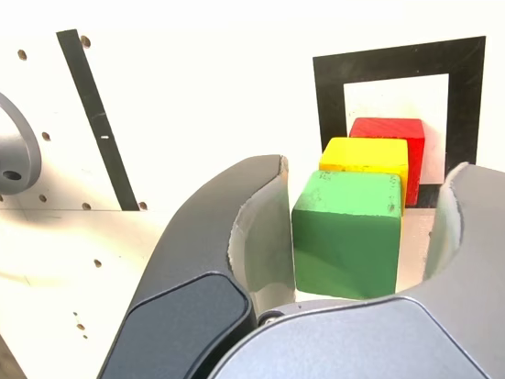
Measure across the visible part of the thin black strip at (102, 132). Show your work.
True span ≈ 14.9 cm
Edge pixels: (66, 31), (131, 210)
Span in pixels = √((131 − 66)² + (210 − 31)²) = 190 px
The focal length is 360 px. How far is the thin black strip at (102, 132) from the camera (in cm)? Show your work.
Distance from the camera = focal length × true span / span in pixels = 360 × 14.9 / 190 = 28.2 cm
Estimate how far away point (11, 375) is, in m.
2.120
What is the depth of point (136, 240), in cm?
33.6
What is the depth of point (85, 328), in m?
0.424
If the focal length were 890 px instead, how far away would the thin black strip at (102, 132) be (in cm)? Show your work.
Distance from the camera = focal length × true span / span in pixels = 890 × 14.9 / 190 = 69.8 cm
